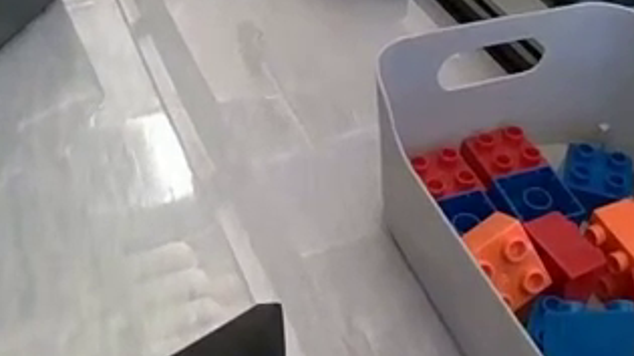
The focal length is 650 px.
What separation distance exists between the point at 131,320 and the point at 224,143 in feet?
0.37

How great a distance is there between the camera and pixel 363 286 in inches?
11.12

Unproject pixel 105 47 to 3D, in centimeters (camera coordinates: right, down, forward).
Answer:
(-12.5, -7.8, 41.7)

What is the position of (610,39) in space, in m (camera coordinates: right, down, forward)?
(0.139, -0.066, 0.299)

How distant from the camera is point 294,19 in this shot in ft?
1.45

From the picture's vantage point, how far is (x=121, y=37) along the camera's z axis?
42.7 cm

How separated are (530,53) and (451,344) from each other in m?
0.21

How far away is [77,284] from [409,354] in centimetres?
14.3

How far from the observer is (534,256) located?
24.5cm

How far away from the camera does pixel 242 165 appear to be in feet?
1.12

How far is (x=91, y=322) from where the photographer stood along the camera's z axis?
0.27 metres

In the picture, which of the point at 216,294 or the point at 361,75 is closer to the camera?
the point at 216,294

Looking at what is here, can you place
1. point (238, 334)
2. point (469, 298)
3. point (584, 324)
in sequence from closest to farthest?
point (238, 334) → point (584, 324) → point (469, 298)

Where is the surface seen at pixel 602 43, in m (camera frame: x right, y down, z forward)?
(0.136, -0.064, 0.302)

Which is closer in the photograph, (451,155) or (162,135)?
(451,155)

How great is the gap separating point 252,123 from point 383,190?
10.1 centimetres

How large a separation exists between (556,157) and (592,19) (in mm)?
71

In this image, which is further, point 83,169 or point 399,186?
point 83,169

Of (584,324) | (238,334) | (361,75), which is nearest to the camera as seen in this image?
(238,334)

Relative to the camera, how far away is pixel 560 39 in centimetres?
29.9

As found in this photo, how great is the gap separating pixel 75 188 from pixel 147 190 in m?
0.03

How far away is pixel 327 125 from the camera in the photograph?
363 mm

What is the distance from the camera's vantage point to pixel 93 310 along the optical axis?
276 millimetres
